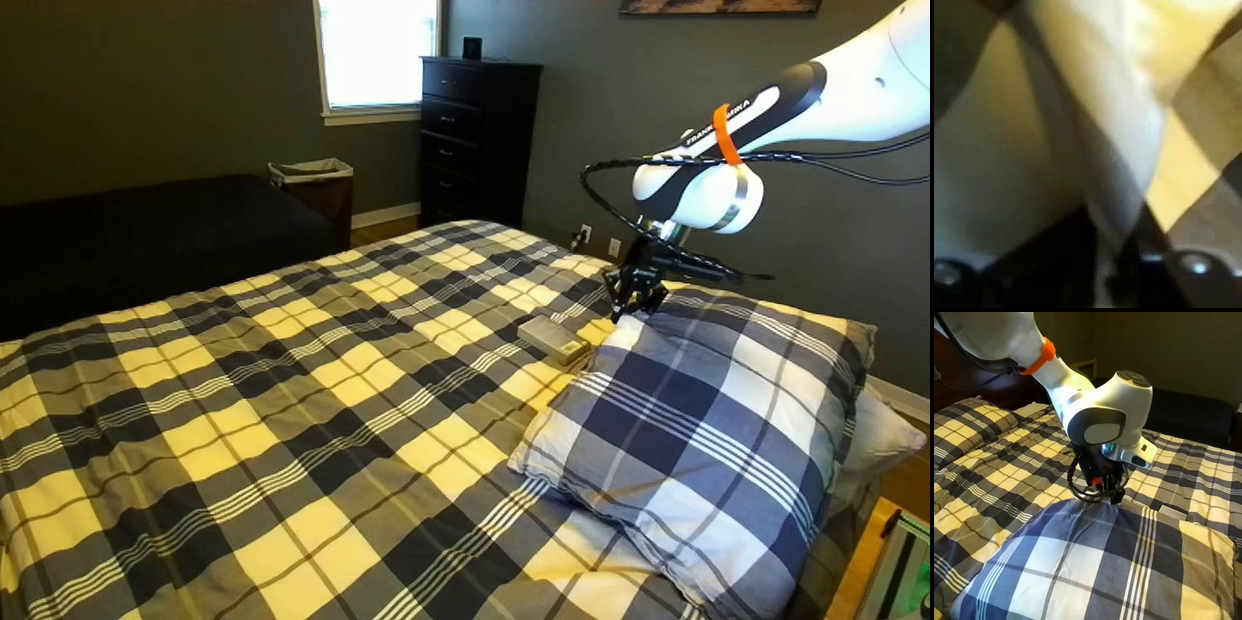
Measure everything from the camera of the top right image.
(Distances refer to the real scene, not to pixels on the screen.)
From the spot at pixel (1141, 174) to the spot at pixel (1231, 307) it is 37 mm.
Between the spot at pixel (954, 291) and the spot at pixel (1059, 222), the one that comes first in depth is the spot at pixel (954, 291).
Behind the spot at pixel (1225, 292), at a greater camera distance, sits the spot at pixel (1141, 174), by 24 mm.
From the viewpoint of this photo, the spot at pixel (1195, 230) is 504 mm away.
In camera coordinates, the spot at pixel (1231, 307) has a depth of 120 mm.
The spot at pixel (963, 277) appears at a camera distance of 120 mm.
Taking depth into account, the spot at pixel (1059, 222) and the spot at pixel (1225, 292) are 38 mm apart.
